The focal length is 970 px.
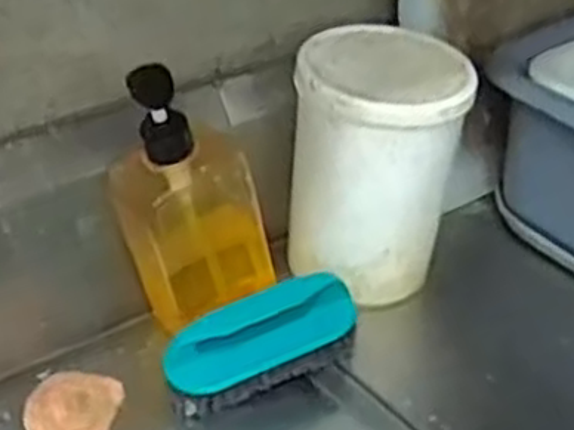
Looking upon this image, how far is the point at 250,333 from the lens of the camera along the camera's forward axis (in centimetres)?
63.9

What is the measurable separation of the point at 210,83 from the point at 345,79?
9.3 cm

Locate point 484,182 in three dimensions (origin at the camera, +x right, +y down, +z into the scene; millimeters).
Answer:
(165, -27, 832)

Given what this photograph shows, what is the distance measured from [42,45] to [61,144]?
0.06 m

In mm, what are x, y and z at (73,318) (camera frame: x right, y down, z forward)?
(-145, 70, 651)

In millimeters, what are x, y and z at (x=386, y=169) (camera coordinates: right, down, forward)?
(64, -29, 633)

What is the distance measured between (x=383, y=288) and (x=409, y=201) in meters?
0.08

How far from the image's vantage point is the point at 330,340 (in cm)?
65.6

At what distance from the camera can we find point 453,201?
85.4cm

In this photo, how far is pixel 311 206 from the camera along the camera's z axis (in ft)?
2.25

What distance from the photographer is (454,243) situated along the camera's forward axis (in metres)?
0.84

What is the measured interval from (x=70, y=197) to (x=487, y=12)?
367mm

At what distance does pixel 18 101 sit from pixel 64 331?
0.16 m

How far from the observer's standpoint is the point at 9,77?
0.58 m

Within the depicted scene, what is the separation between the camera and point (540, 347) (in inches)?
30.94

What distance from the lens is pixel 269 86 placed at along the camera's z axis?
68.7 cm

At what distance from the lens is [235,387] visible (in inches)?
25.09

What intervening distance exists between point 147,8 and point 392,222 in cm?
21.7
